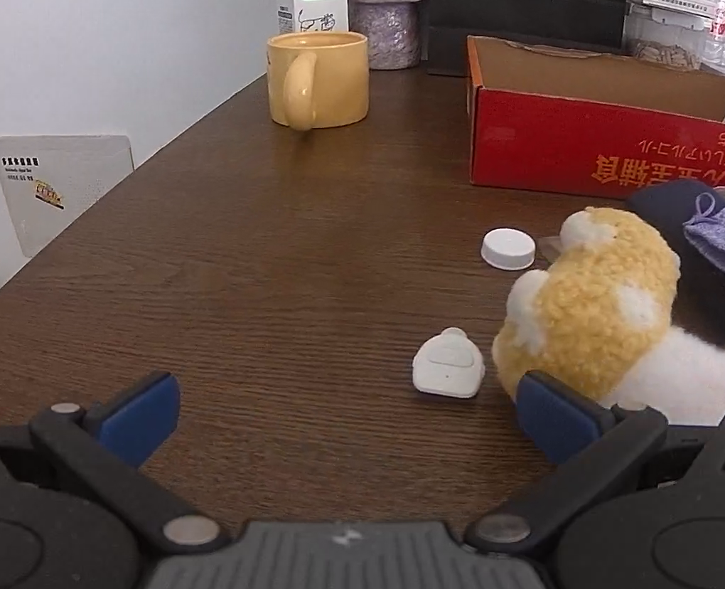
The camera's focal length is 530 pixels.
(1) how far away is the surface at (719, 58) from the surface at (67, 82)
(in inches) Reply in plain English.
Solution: In the real scene, the surface at (67, 82) and the surface at (719, 58) are separated by 44.8 in, point to point.
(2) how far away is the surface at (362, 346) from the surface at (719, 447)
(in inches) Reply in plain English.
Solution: In the real scene, the surface at (719, 447) and the surface at (362, 346) are separated by 6.7 in, point to point.
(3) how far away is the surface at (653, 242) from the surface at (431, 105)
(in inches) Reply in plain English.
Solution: In the real scene, the surface at (431, 105) and the surface at (653, 242) are separated by 15.1 in, point to point.
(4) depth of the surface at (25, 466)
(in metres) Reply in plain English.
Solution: The camera sees the surface at (25, 466) at a depth of 0.081 m.
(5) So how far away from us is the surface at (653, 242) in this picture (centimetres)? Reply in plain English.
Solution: In camera coordinates, the surface at (653, 242) has a depth of 18.8 cm.
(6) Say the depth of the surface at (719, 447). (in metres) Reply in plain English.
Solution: In camera coordinates, the surface at (719, 447) has a depth of 0.074 m.
